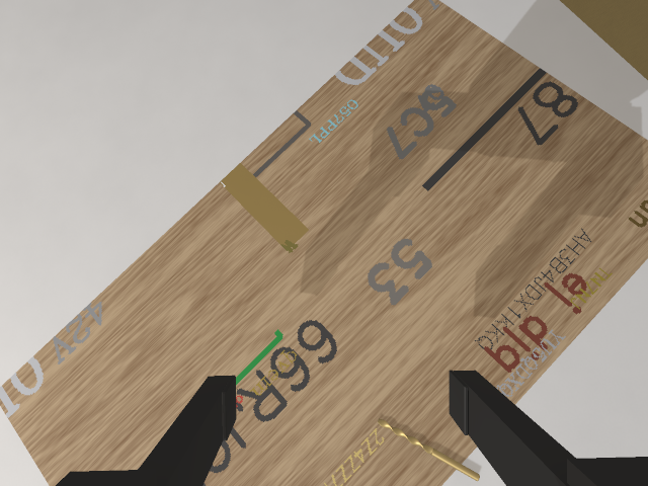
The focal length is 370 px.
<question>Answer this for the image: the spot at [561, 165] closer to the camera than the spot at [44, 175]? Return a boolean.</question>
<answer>true</answer>
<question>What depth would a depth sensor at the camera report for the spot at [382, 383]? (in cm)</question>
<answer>19.7 centimetres</answer>
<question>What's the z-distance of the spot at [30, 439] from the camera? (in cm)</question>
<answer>21.2 centimetres</answer>
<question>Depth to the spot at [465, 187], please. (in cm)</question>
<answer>21.7 centimetres</answer>
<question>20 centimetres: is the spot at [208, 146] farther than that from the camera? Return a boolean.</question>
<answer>true</answer>
